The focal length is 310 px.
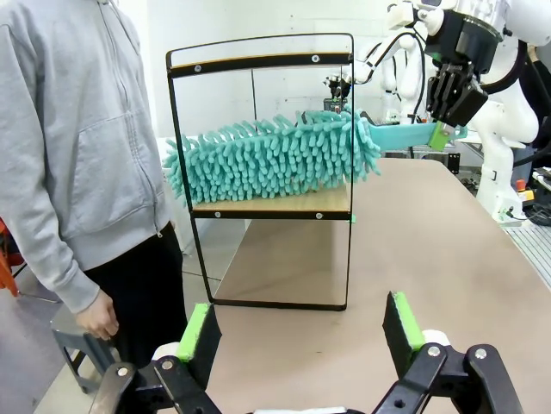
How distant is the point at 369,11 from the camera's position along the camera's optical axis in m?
2.73

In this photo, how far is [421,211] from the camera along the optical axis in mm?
692

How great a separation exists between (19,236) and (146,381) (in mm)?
478

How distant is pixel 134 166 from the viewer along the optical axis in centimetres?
56.9

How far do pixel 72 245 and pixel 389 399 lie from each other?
60.5cm

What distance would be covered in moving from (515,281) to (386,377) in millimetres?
320

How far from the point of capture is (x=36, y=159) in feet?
1.26

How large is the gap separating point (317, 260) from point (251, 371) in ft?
0.83

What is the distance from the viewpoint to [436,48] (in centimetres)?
28.7

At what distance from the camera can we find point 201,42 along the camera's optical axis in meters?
2.34

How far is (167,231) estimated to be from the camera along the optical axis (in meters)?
0.74

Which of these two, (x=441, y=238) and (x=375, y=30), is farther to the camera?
(x=375, y=30)

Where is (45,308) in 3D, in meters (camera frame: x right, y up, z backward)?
(-1.560, -0.563, -1.577)

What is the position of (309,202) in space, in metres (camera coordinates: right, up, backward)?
(0.034, 0.025, -0.379)

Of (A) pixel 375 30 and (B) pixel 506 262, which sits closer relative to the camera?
(B) pixel 506 262

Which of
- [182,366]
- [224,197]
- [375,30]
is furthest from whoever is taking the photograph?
[375,30]

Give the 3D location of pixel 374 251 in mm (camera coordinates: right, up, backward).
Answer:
(172, -54, -562)

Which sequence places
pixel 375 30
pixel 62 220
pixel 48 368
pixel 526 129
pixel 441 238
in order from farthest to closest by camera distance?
pixel 375 30 > pixel 48 368 > pixel 526 129 > pixel 441 238 > pixel 62 220

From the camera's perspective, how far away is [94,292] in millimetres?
505

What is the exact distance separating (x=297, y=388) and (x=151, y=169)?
52.2 cm

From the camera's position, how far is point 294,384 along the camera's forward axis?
0.33 metres

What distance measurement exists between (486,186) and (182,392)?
1.08 metres

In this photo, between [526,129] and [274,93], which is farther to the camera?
[274,93]
